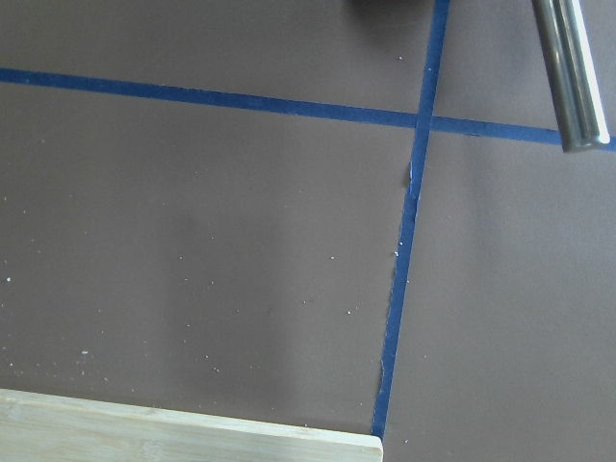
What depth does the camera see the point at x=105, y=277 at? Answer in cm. around 33.8 centimeters
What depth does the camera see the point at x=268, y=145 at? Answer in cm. around 32.1 centimeters
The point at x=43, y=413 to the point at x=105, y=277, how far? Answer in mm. around 112 millimeters
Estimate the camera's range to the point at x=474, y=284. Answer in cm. around 32.5 centimeters
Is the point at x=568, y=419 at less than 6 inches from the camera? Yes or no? no
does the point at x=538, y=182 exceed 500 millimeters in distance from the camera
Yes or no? no
